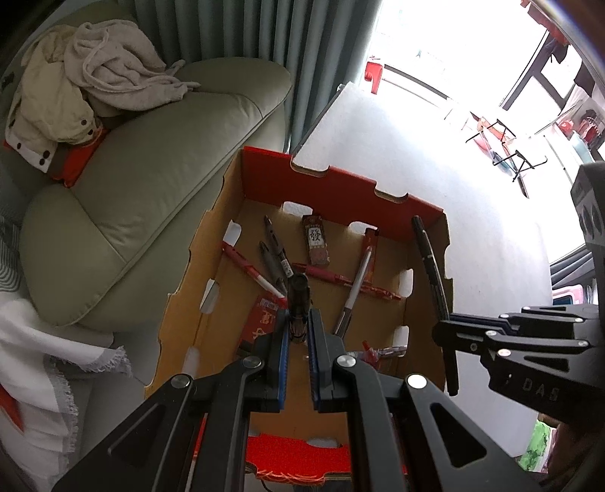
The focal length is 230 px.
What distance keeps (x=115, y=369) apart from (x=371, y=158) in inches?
29.95

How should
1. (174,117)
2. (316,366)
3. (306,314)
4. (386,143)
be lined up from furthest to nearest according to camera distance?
(174,117)
(386,143)
(306,314)
(316,366)

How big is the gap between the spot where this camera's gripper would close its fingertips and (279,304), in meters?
0.11

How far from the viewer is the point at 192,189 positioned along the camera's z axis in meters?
0.48

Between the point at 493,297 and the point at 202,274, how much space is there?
1.485 ft

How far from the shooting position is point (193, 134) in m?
0.45

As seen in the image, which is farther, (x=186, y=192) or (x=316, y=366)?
(x=186, y=192)

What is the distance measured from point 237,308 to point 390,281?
0.621 ft

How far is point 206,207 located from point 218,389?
559mm

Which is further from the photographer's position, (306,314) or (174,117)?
(174,117)

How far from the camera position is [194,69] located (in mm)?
556

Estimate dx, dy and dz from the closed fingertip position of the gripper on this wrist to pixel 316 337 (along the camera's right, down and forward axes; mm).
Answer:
(8, 0, -36)

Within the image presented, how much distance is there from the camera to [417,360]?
0.693 feet

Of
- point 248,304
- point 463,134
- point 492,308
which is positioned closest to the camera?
point 248,304

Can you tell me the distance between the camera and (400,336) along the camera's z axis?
256mm

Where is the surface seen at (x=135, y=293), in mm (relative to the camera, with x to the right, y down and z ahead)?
(-372, 85, 434)

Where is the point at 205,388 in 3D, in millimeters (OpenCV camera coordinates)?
(-34, 48, 70)

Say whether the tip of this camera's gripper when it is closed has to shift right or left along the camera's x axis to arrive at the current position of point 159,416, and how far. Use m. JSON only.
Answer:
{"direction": "left", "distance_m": 0.044}

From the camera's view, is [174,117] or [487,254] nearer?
[487,254]

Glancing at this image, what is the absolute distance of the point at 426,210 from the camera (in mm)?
237

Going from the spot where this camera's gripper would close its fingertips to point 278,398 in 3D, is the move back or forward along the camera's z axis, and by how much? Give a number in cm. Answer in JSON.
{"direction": "back", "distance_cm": 6.4}

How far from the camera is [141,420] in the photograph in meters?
0.04

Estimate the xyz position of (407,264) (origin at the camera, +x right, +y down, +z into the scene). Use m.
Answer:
(0.150, 0.011, 0.294)

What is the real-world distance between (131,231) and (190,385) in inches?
17.24

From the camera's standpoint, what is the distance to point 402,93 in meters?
1.58

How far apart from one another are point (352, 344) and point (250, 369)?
19.7 centimetres

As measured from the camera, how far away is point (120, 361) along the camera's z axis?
0.43 m
